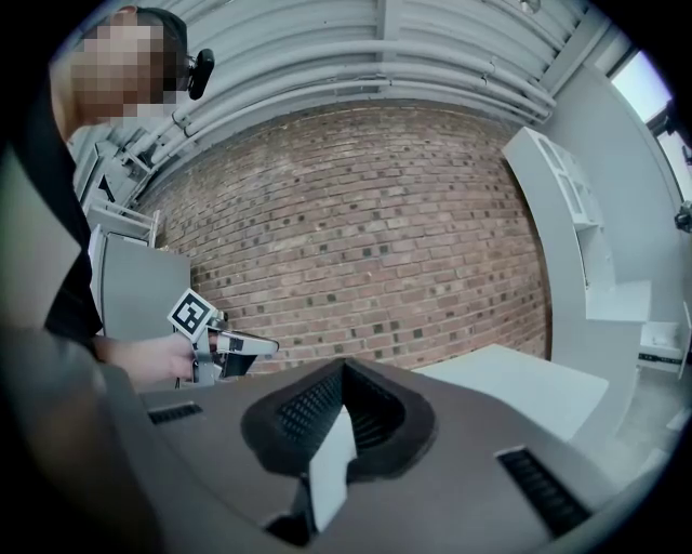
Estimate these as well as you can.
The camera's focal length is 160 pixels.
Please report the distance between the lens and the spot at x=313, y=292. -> Roughly 0.741 metres.
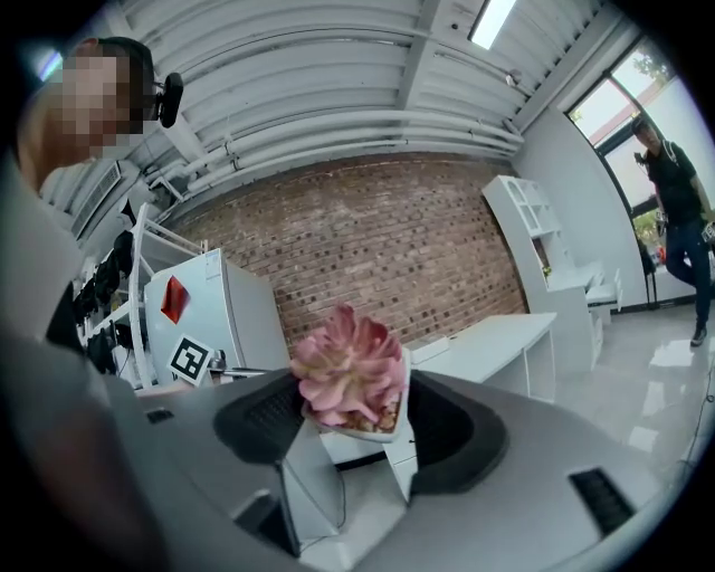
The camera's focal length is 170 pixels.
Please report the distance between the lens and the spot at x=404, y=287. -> Roughly 1.213 metres.
